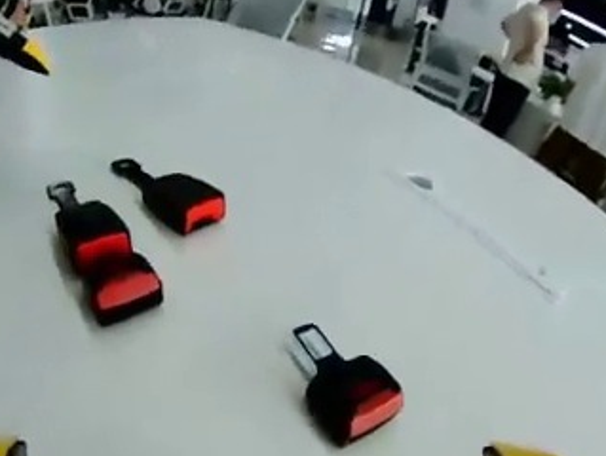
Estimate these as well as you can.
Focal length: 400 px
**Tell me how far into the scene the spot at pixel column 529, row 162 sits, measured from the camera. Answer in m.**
about 0.894 m

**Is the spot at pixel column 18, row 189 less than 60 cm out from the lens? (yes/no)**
yes

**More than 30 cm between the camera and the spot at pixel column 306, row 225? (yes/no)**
yes

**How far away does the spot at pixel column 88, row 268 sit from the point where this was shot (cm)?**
about 26.2 cm

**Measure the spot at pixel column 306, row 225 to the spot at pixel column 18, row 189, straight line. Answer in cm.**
about 30.3 cm

